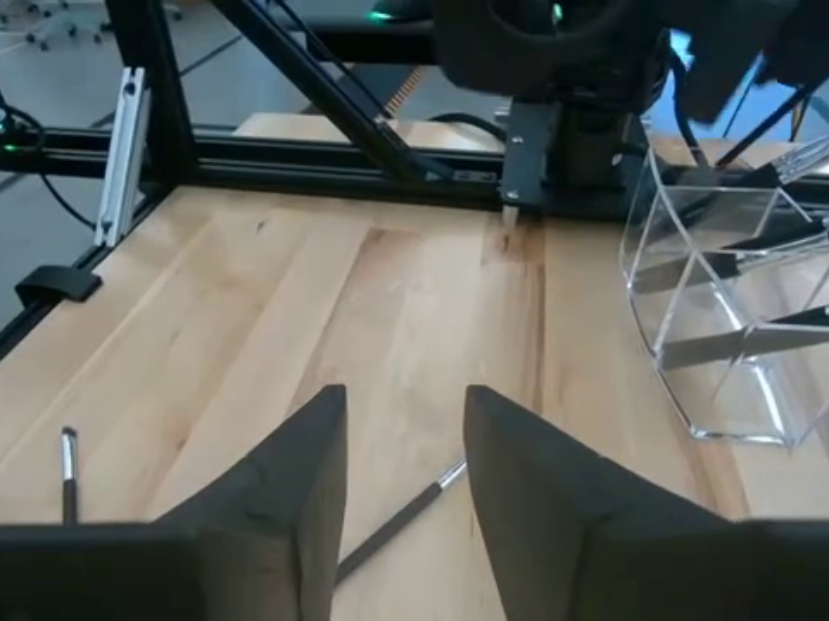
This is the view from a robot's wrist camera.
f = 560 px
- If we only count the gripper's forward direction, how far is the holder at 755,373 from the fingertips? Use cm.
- The holder at 755,373 is 18.8 cm ahead.
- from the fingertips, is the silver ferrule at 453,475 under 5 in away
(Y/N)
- N.
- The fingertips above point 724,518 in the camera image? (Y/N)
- Y.
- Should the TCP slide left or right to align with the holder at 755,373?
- right
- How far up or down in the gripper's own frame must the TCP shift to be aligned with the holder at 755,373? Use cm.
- The TCP, moving up or down in the gripper's frame to center on the holder at 755,373, needs to go 8.7 cm down.
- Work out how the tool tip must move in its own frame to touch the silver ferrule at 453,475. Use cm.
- Move the gripper 3.6 cm to the right, 11.5 cm down and 13.3 cm forward.
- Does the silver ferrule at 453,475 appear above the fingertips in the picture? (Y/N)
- N.
